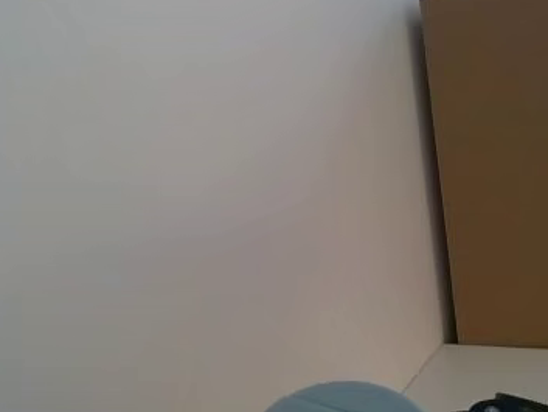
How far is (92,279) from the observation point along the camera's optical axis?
0.408 meters

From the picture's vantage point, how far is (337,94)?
0.686 metres

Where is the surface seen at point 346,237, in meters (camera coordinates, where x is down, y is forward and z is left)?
(0.036, 0.690, -0.083)

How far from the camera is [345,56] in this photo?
0.702 meters

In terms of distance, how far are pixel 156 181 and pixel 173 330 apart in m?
0.112

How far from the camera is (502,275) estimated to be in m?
0.863

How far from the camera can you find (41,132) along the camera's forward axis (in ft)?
1.258

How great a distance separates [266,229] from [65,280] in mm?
213

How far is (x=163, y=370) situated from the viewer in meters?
0.454

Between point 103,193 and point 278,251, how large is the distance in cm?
20.6

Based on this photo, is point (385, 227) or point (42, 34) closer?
point (42, 34)

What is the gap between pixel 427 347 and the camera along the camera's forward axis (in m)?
0.875

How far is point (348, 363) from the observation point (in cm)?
68.0

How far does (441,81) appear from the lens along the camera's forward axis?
2.842ft

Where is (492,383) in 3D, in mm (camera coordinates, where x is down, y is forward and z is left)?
(234, 775, -289)

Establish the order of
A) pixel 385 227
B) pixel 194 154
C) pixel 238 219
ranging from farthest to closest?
pixel 385 227 > pixel 238 219 > pixel 194 154

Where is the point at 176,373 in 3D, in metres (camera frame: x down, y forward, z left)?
(0.127, 0.464, 0.074)

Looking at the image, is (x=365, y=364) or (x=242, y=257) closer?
(x=242, y=257)

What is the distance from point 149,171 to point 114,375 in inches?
5.72

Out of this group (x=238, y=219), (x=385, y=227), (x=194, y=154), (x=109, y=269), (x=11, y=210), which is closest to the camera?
(x=11, y=210)

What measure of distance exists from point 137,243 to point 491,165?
0.579m

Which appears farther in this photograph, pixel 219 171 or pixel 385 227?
pixel 385 227

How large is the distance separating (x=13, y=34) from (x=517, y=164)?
2.198 feet
